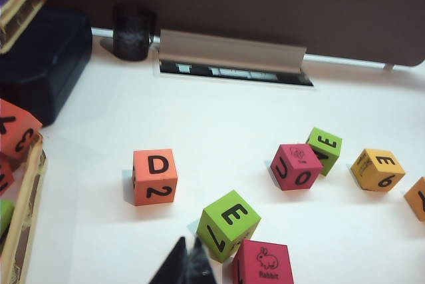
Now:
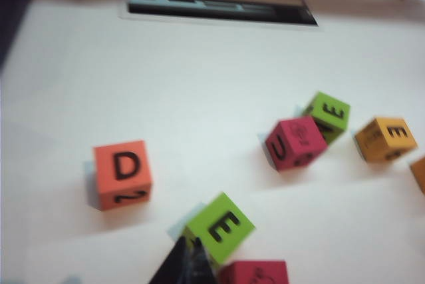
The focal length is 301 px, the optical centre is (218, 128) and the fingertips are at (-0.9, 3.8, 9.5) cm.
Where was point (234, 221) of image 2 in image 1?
[243, 211]
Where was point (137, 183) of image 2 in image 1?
[166, 176]
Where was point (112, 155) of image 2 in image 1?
[148, 157]
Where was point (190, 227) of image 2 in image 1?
[207, 212]
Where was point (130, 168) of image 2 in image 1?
[160, 166]
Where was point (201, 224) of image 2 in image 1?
[216, 210]
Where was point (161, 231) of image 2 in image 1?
[182, 225]
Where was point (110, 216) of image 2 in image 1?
[142, 210]
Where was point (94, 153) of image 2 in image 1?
[134, 154]
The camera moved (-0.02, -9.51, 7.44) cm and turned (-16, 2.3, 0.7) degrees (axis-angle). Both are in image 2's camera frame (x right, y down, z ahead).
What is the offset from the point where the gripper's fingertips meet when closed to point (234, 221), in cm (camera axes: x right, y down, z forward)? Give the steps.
Match in image 1: (243, 211)
Lens distortion: small
Corrected for the turn = (243, 211) rotated by (16, -2.3, -0.7) degrees = (231, 125)
Disparity in y = 125 - 221 = -96 px
Pixels from centre = 125 - 128 = -3 px
Depth = (focal length * move down - pixels from centre * move ahead) / disparity = (301 * (-9.51) - (-3) * 7.44) / (-96) = (-2862.51 - (-22.32)) / (-96) = -2840.19 / (-96) = 29.6 cm
Right of the camera = (x - centre x) * depth / focal length = (234 - 218) * 29.6 / 301 = 1.6 cm
Down from the camera = (y - centre y) * depth / focal length = (221 - 128) * 29.6 / 301 = 9.1 cm
Offset = (right, down, depth) - fingertips = (1.6, 9.1, 29.6) - (-0.9, 3.8, 9.5) = (2.5, 5.3, 20.1) cm
Would closing now pinch that exact spot? no
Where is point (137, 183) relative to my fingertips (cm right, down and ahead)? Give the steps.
Match in image 1: (166, 176)
Lens distortion: small
Corrected for the turn = (166, 176) rotated by (16, -2.3, -0.7) degrees = (154, 92)
Disparity in y = 92 - 183 = -91 px
Pixels from centre = 92 - 128 = -36 px
Depth = (focal length * move down - pixels from centre * move ahead) / disparity = (301 * (-9.51) - (-36) * 7.44) / (-91) = (-2862.51 - (-267.84)) / (-91) = -2594.67 / (-91) = 28.5 cm
Right of the camera = (x - centre x) * depth / focal length = (137 - 218) * 28.5 / 301 = -7.7 cm
Down from the camera = (y - centre y) * depth / focal length = (183 - 128) * 28.5 / 301 = 5.2 cm
Offset = (right, down, depth) - fingertips = (-7.7, 5.2, 28.5) - (-0.9, 3.8, 9.5) = (-6.8, 1.4, 19.0) cm
Would closing now pinch that exact spot? no
